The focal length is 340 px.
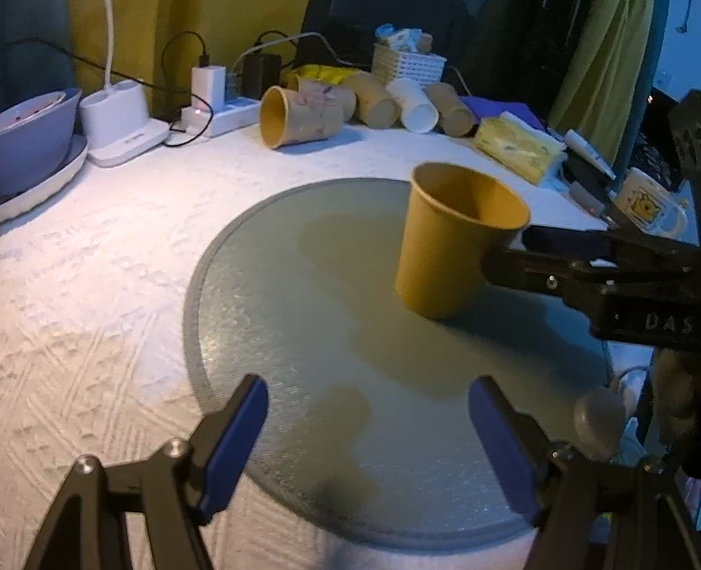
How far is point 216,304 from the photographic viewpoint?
0.19m

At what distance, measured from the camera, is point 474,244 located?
0.16m

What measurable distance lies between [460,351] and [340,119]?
1.015 ft

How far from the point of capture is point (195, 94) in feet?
1.17

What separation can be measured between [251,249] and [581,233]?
8.70 inches

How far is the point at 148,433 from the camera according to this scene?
13.0cm

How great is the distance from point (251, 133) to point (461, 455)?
16.15 inches

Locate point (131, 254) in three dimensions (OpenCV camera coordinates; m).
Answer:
(-0.159, -0.023, 0.209)

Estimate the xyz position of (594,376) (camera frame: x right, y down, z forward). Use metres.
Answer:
(0.175, 0.065, 0.192)

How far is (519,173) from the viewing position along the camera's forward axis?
417 mm

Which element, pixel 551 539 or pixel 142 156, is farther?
pixel 142 156

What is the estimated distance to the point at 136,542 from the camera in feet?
0.30

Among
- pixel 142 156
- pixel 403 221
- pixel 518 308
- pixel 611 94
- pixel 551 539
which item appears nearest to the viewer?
pixel 551 539

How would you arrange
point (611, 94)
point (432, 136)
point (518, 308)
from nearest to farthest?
1. point (518, 308)
2. point (432, 136)
3. point (611, 94)

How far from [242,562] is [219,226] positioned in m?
0.22

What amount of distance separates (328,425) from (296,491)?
0.04 metres

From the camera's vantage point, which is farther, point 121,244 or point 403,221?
point 403,221

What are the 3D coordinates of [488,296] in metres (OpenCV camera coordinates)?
(0.100, 0.008, 0.232)

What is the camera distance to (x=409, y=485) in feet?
0.44

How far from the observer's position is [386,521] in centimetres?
12.1

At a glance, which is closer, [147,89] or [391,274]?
[391,274]

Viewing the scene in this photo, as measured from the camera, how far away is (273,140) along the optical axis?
1.189ft

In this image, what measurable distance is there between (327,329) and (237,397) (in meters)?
0.10
